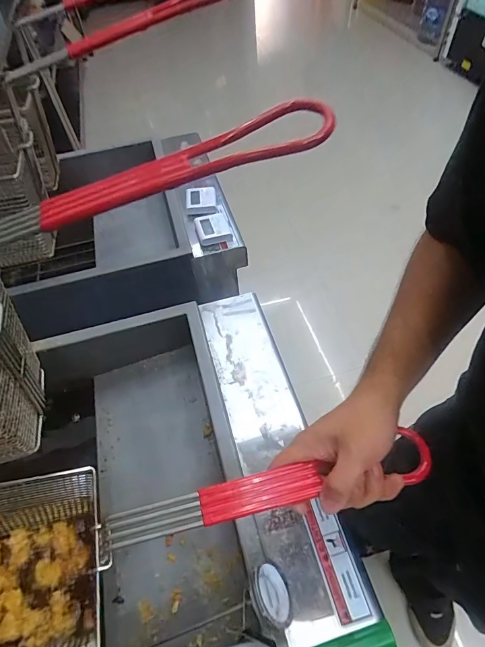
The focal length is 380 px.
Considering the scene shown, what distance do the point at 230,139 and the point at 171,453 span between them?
38.4 centimetres

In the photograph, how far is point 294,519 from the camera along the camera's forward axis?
0.367 m

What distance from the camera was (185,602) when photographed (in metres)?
0.395

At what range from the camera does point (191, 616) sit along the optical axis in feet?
1.269

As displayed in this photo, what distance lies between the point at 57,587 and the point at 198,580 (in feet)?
0.561

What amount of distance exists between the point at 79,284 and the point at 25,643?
17.06 inches

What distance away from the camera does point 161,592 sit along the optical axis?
15.91 inches

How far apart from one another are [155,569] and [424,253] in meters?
0.450

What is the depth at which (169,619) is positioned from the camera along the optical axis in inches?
15.33

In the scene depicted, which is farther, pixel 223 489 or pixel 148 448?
pixel 148 448

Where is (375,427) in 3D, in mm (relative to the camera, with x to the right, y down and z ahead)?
(114, 89, 324)

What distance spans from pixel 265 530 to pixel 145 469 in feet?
0.616

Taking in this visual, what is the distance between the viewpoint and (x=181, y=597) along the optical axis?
39.8 centimetres

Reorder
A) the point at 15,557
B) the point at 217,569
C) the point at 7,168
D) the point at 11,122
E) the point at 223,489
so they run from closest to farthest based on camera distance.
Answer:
the point at 223,489 < the point at 217,569 < the point at 15,557 < the point at 11,122 < the point at 7,168

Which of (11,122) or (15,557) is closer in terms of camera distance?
(15,557)

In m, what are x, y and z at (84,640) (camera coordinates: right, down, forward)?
(-0.168, 0.337, 0.402)

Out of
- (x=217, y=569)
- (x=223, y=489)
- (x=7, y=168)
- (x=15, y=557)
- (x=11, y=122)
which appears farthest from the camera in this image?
(x=7, y=168)

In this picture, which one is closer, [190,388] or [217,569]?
[217,569]

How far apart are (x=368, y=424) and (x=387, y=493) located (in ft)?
0.200

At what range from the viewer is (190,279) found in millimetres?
618

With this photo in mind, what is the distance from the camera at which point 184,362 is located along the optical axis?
1.829 feet

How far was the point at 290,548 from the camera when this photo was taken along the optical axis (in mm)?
357

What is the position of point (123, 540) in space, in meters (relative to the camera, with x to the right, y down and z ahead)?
(-0.097, 0.178, 0.309)
